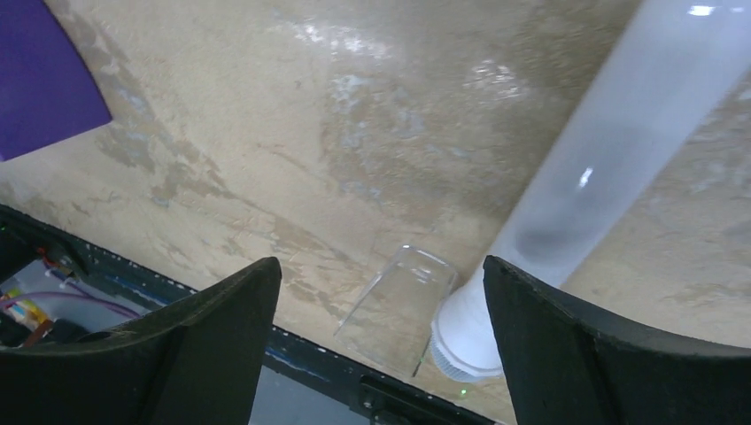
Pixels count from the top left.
To line up with the cover seen at x=396, y=307, the gripper must shift right.
Measured along the approach axis, the fingertips are short of the cover seen at x=396, y=307 by 6.3 cm.
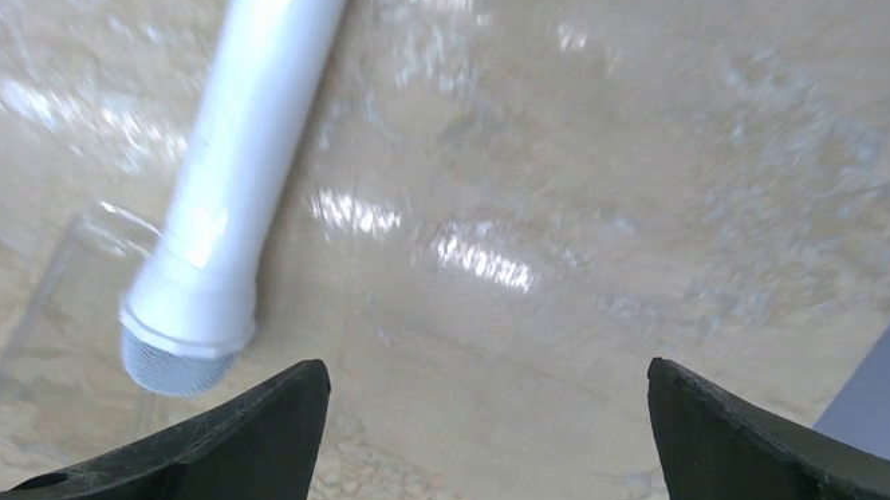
To line up with the white tube seen at x=241, y=160, the gripper must shift left.
Measured along the approach axis, the fingertips are short of the white tube seen at x=241, y=160 by 8.8 cm.
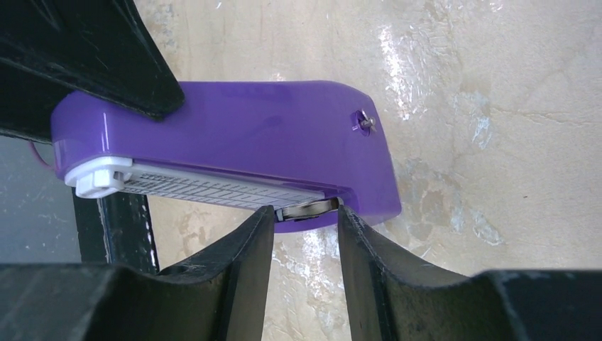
Measured along the approach axis, the fingertips are short of the small silver pendulum weight seen at x=307, y=209 by 3.1 cm.
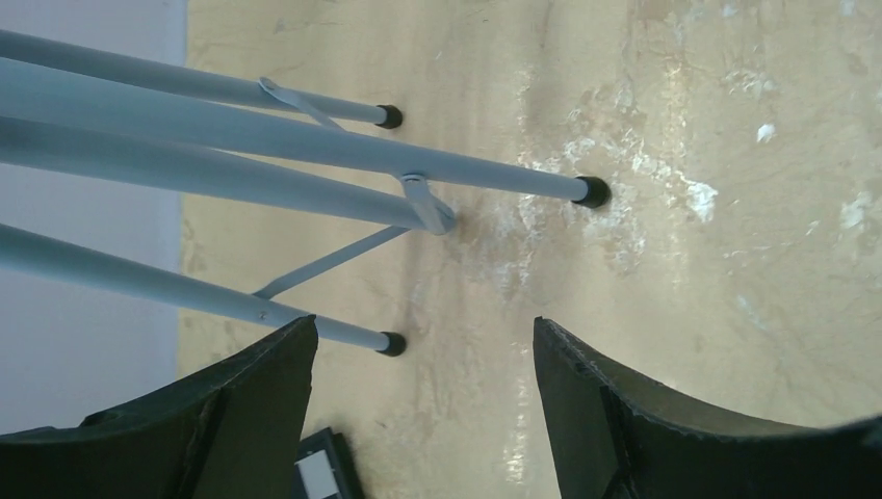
Measured along the approach axis, the fingertips are short of the tripod legs seen at x=313, y=136 by 5.1 cm.
